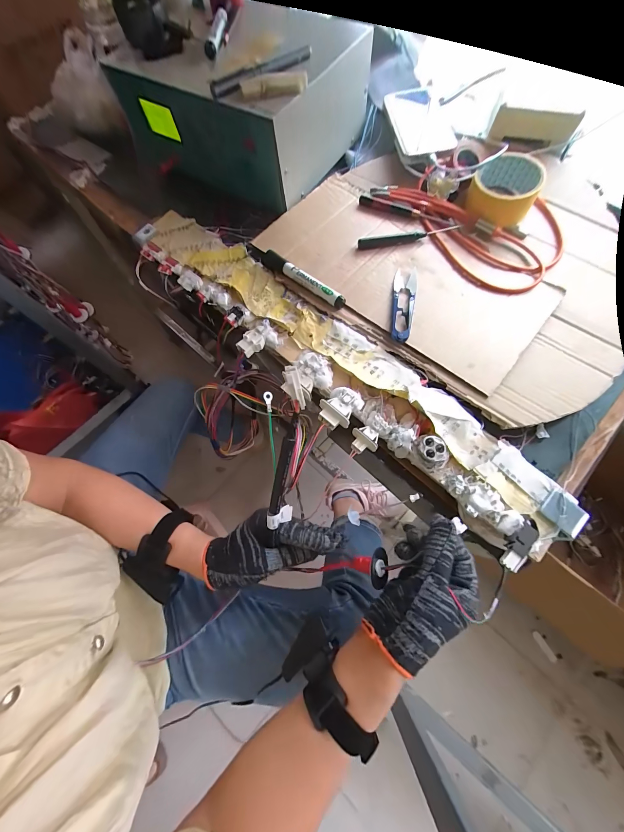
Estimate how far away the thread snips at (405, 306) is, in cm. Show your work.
Endpoints: (407, 272), (402, 343)
True size ≈ 9.1 cm
Size in pixels = √((407 − 402)² + (343 − 272)²) = 71 px
Focal length ≈ 290 px
Depth = focal length × true size / size in pixels = 290 × 9.1 / 71 = 37.2 cm
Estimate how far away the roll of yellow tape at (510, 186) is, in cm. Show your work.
Endpoints: (524, 153), (489, 224)
True size ≈ 11.4 cm
Size in pixels = √((524 − 489)² + (224 − 153)²) = 79 px
Depth = focal length × true size / size in pixels = 290 × 11.4 / 79 = 41.8 cm
